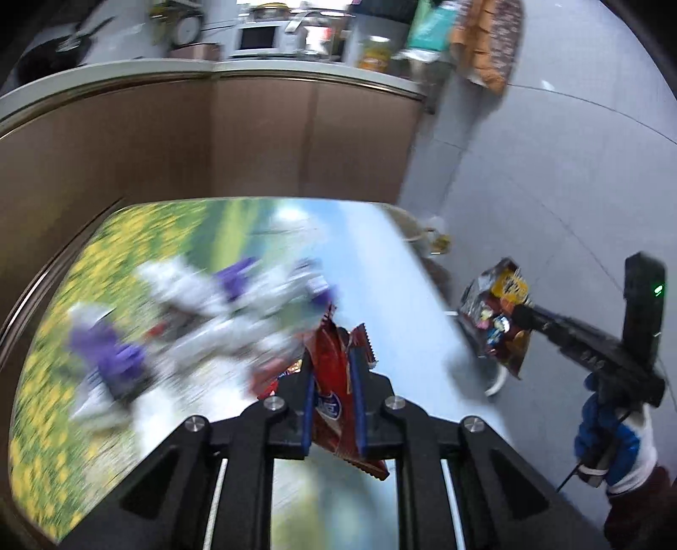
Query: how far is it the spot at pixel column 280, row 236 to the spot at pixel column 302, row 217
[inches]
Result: ~2.9 in
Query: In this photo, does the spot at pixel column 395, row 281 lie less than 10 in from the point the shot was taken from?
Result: No
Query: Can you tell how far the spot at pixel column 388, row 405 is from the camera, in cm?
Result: It's about 7.1 cm away.
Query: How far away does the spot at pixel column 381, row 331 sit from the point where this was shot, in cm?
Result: The camera is 28.7 cm from the spot at pixel column 381, row 331.
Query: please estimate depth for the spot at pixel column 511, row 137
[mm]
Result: Looks like 532 mm.
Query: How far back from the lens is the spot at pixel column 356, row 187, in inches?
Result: 44.5 in, roughly.
